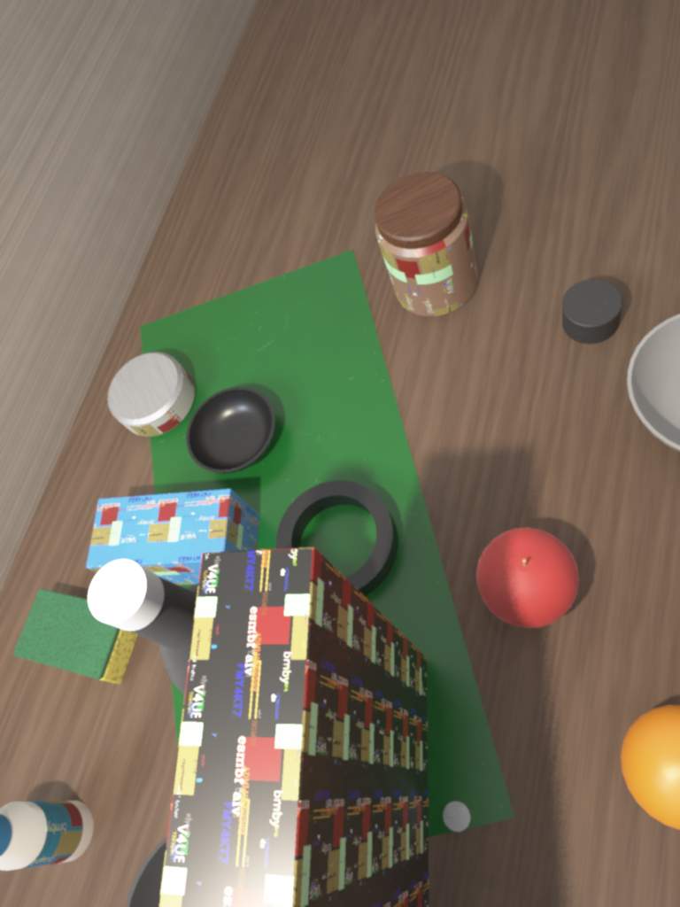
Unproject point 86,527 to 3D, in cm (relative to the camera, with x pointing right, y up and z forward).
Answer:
(-25.5, -7.4, 72.0)

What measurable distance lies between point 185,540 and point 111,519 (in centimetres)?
7.9

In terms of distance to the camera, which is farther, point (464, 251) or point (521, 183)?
point (521, 183)

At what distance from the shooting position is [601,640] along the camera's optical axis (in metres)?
0.548

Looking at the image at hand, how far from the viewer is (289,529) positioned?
63.0 centimetres

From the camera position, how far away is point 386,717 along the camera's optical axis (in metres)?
0.423

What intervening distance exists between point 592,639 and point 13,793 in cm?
50.8

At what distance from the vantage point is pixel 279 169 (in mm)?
859

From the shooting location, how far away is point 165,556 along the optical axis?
1.971 feet

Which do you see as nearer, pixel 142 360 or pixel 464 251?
pixel 464 251

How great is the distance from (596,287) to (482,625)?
0.316 metres

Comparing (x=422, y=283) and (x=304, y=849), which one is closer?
(x=304, y=849)

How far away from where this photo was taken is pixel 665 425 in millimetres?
594

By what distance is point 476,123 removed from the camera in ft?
2.635

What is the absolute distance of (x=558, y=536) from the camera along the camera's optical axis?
0.590m

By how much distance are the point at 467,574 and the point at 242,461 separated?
24.2 centimetres

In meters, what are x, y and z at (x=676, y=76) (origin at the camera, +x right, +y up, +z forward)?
(0.353, 0.396, 0.754)
